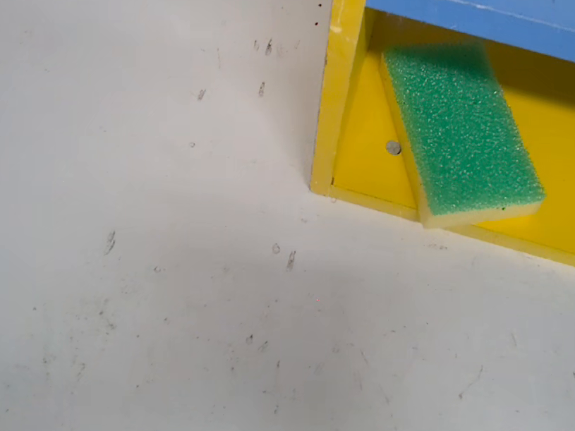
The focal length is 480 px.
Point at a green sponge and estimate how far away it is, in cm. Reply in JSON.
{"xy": [468, 164], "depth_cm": 26.8}
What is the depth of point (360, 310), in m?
0.254
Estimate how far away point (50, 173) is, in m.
0.278
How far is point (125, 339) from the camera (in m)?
0.237
